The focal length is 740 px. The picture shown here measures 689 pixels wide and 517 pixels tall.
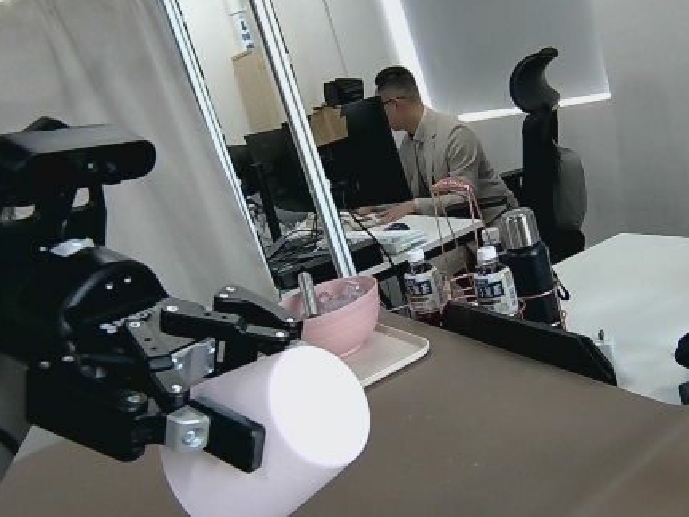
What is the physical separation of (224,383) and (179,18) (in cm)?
170.6

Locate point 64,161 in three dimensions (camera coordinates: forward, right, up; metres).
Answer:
(0.399, -0.146, 0.050)

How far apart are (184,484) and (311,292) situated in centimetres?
92.5

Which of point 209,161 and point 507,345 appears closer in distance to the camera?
point 507,345

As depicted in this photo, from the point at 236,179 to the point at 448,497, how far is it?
139.2cm

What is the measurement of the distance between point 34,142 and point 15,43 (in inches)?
61.67

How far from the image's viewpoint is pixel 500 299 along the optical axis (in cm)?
116.8

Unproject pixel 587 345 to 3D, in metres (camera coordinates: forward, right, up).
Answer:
(0.900, 0.303, -0.109)

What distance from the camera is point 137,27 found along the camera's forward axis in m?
1.866

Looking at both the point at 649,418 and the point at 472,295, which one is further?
the point at 472,295

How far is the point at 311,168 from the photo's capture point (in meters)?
1.415

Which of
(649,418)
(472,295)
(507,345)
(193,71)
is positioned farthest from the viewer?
(193,71)

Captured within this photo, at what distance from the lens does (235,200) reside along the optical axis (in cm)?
198.3

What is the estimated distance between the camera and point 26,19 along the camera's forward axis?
1785 mm

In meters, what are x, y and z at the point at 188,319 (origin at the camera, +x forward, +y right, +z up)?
(0.407, -0.084, -0.033)

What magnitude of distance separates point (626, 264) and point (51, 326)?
1.361 meters

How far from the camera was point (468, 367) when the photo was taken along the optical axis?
3.418 feet

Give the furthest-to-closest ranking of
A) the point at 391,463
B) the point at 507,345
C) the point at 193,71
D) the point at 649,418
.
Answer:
1. the point at 193,71
2. the point at 507,345
3. the point at 391,463
4. the point at 649,418

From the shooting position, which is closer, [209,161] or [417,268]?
[417,268]

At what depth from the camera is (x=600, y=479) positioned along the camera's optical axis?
2.284ft

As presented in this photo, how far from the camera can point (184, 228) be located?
192.7 centimetres

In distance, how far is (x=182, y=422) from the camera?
1.129 feet

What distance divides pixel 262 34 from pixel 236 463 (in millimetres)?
1146
